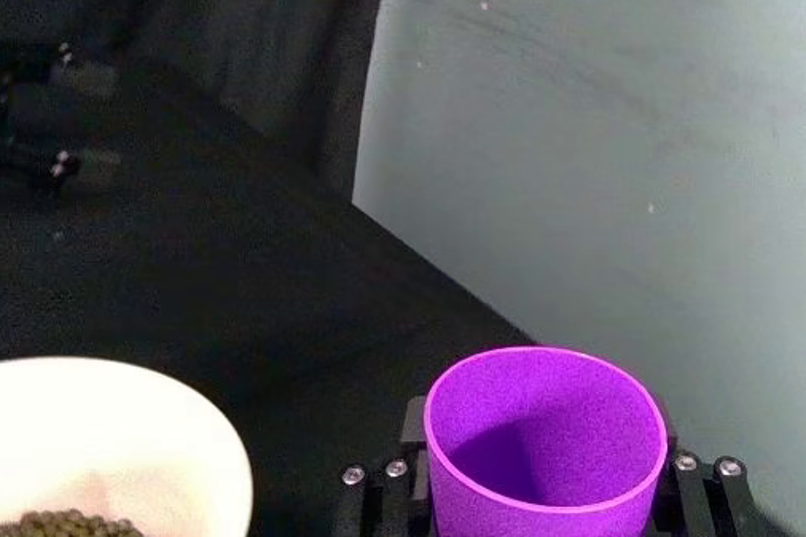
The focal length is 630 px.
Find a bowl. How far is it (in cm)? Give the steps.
Location: (107, 439)
Edges: (97, 513), (137, 367)
Size in the image = √((137 - 97)² + (513 - 367)²) = 151 px
Actual size ≈ 6.3 cm
Distance = focal length × actual size / size in the image = 630 × 6.3 / 151 = 26.3 cm
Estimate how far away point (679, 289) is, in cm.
72.3
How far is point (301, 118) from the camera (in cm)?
91.7
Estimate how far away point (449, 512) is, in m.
0.123
